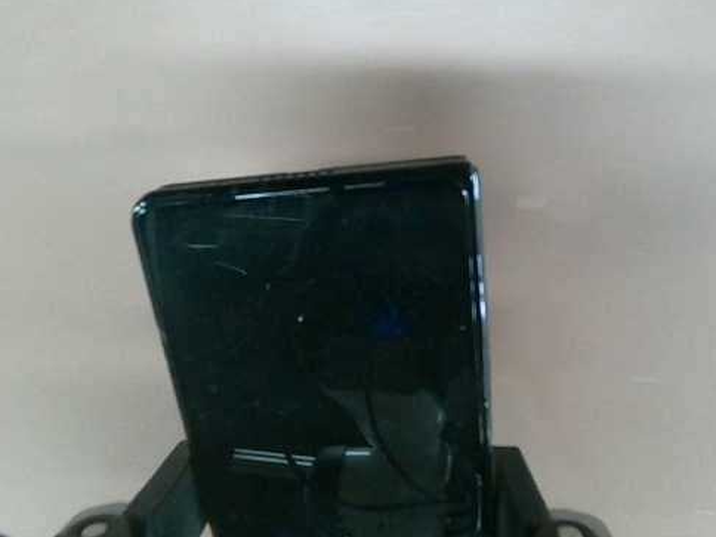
Please compute the straight-line distance between the surface at (119, 286) and the phone located at (323, 342). Use centimetres. Just the number.
15
Compare the depth of the surface at (395, 132) and the phone located at (323, 342). Which is farther?
surface at (395, 132)
Of the surface at (114, 275) and the surface at (598, 193), which is a longer way from the camera?
surface at (114, 275)
Depth comparison between the surface at (443, 8) and the surface at (119, 286): which is farther?
surface at (119, 286)
I'd like the distance from the camera to the surface at (172, 88). Use centimetres. Just the number.
21
